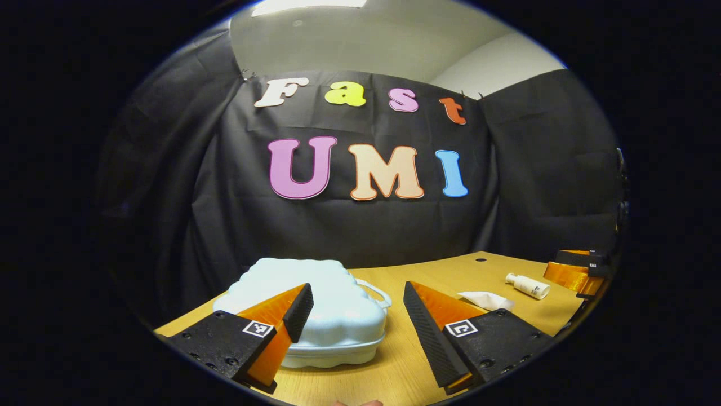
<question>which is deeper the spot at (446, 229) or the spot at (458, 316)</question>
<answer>The spot at (446, 229)</answer>
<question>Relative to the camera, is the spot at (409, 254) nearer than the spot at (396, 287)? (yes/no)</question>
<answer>No</answer>
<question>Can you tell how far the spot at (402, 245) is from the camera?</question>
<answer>About 79.8cm</answer>
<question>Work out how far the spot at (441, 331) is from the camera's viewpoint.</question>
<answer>About 6.5cm</answer>
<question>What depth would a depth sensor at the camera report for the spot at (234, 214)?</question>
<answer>About 68.5cm</answer>
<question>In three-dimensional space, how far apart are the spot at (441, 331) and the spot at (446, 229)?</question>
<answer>About 87.1cm</answer>
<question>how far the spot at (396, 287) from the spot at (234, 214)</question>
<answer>About 75.8cm</answer>
